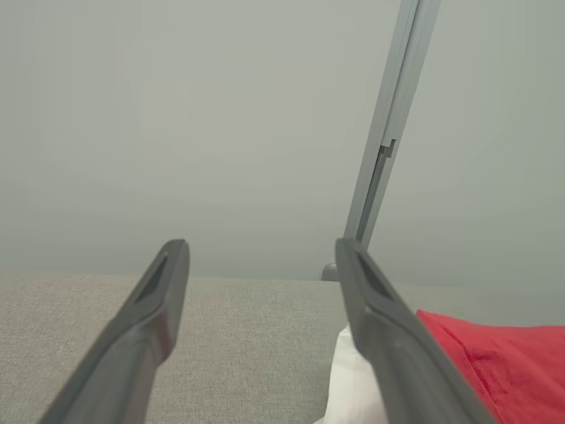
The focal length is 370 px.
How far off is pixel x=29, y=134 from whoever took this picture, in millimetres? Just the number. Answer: 577
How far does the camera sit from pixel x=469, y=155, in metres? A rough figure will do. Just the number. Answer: 0.75
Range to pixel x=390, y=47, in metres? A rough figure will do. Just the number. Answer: 0.63
